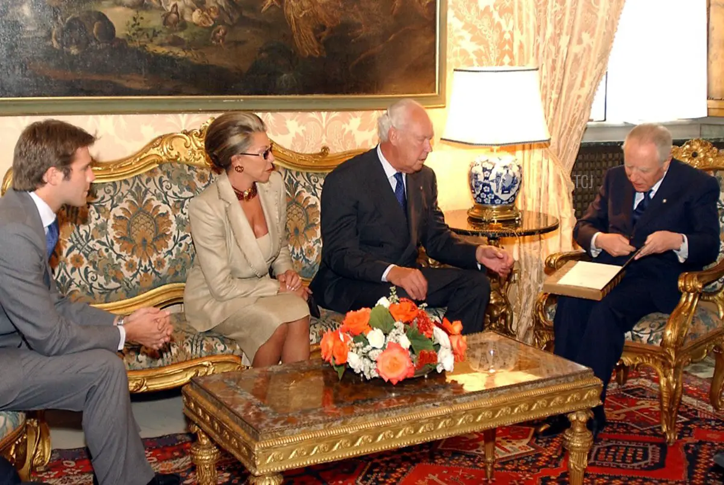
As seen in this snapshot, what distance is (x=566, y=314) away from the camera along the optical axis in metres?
4.41

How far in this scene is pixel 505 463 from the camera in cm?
398

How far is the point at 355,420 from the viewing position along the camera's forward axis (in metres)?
2.87

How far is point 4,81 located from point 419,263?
225cm

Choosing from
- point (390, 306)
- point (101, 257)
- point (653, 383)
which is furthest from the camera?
point (653, 383)

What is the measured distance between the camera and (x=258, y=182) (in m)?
4.30

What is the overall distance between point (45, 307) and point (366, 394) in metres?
1.22

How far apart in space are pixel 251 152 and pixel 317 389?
4.60 feet

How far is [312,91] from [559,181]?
175cm

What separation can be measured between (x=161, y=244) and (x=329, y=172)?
1000 millimetres

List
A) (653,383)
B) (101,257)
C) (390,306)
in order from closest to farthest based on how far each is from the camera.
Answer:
(390,306), (101,257), (653,383)

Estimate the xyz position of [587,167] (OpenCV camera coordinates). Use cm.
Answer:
(156, -52, 618)

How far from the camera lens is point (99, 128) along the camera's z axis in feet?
14.8

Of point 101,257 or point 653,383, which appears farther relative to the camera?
point 653,383

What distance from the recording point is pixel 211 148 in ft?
13.7

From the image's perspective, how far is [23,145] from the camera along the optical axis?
132 inches

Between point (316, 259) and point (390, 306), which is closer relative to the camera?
point (390, 306)

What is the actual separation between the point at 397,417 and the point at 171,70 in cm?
245

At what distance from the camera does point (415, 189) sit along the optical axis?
4617 millimetres

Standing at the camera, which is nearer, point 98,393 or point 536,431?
point 98,393

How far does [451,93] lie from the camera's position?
209 inches

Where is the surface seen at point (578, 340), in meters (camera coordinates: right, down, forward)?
(1.06, 0.48, 4.39)

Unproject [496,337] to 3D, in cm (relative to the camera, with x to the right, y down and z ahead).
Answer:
(57, 40, 375)
